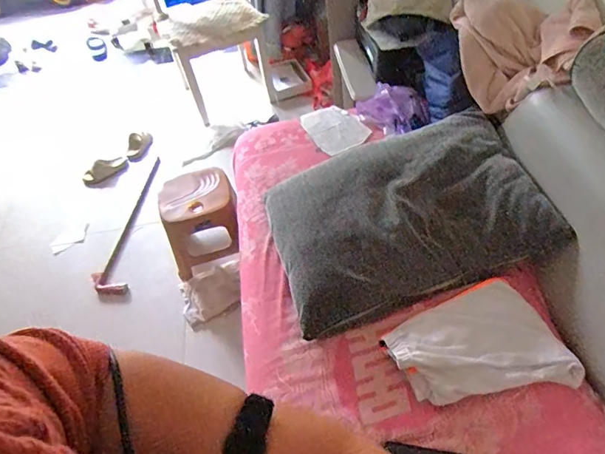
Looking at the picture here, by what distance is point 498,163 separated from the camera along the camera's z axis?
1.03 meters

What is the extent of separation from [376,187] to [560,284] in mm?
462

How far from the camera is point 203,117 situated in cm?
205.1

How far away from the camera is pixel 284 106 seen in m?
2.16

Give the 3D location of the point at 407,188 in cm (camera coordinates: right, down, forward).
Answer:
(25.3, -9.4, 106.5)

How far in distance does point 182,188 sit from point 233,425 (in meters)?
1.24

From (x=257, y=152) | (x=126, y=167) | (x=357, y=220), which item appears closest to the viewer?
(x=357, y=220)

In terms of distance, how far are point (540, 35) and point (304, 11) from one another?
4.287ft

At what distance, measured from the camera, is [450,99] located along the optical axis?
123.8 centimetres

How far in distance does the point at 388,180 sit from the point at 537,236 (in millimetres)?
357

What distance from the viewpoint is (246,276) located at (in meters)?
1.17

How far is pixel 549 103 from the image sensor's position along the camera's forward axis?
983mm

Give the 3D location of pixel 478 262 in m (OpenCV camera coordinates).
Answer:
(0.393, 0.078, 0.977)

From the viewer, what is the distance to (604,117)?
0.83 metres

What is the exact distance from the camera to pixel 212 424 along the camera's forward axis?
313mm

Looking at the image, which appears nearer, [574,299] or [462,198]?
[574,299]

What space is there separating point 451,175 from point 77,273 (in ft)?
4.61

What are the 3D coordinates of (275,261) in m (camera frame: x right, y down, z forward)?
(-0.067, 0.086, 1.119)

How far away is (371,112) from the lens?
1.42 m

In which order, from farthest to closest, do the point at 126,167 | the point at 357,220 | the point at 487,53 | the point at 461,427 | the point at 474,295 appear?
1. the point at 126,167
2. the point at 487,53
3. the point at 357,220
4. the point at 474,295
5. the point at 461,427

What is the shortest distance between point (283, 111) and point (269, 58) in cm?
28.1

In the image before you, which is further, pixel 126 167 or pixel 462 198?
pixel 126 167

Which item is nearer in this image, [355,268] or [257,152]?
[355,268]
